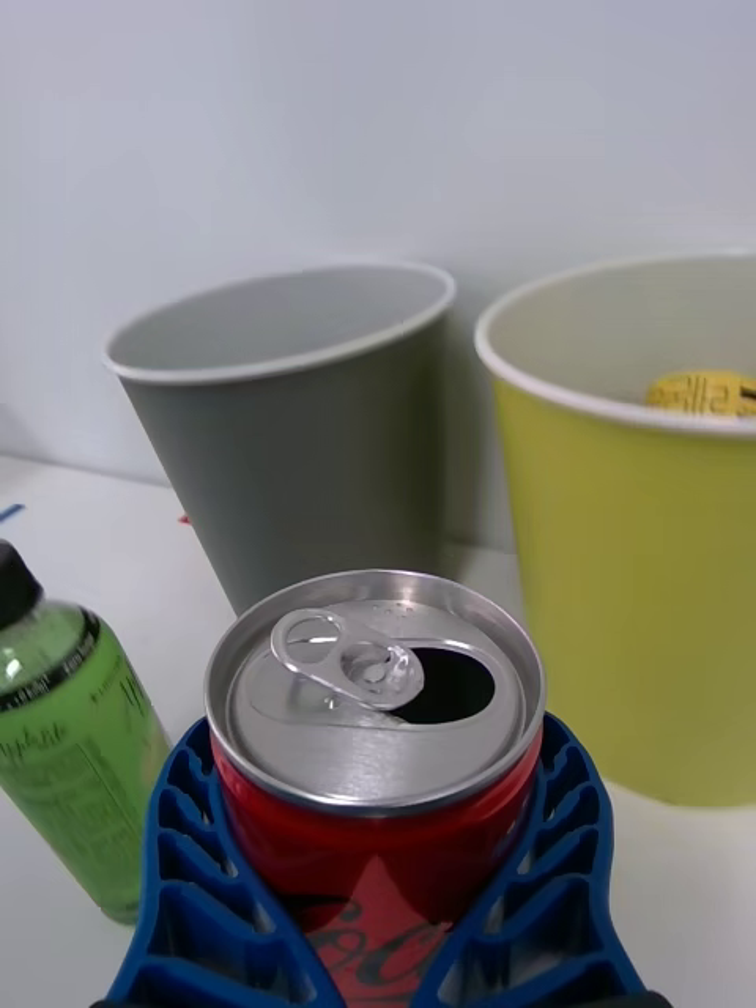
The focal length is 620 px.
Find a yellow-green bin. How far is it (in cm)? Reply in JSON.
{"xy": [638, 561], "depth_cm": 22.3}
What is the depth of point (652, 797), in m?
0.32
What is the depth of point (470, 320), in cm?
40.8
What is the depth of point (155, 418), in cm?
32.0
